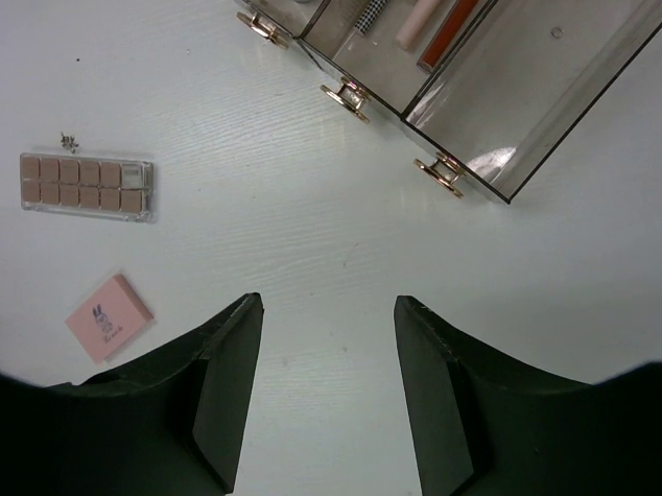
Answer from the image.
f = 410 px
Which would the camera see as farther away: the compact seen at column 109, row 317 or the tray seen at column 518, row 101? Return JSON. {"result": "compact"}
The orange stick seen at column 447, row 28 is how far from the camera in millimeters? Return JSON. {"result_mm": 267}
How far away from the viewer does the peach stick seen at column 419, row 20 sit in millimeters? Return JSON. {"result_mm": 278}
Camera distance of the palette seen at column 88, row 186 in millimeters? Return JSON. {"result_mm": 350}
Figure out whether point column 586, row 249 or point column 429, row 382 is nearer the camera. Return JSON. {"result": "point column 429, row 382"}
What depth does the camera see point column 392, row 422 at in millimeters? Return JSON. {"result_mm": 329}
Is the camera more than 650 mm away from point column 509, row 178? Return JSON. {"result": false}
